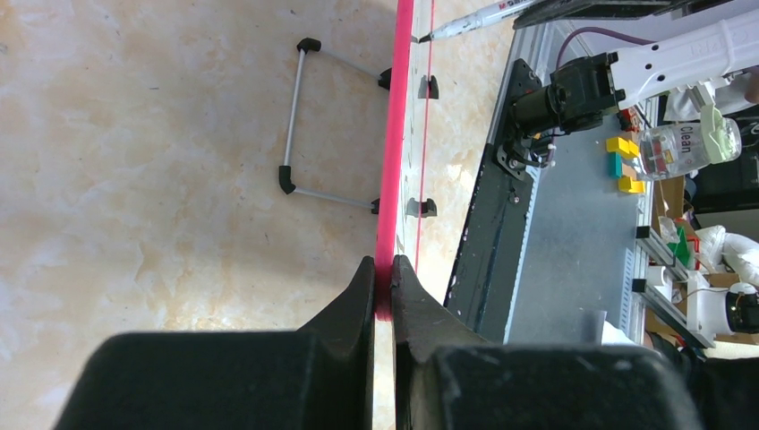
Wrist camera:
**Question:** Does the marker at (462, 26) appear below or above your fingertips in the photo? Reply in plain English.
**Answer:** The marker at (462, 26) appears above the fingertips in the photo.

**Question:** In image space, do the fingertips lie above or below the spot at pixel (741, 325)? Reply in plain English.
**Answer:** In the image, the fingertips are above the spot at pixel (741, 325).

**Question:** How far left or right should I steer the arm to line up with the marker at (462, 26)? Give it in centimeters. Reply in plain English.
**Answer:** To be in line with the marker at (462, 26), the fingertips should slide 4.2cm right.

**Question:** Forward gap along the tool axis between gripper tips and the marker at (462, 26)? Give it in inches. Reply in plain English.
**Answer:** The axial distance from the jaws to the marker at (462, 26) is 5.4in.

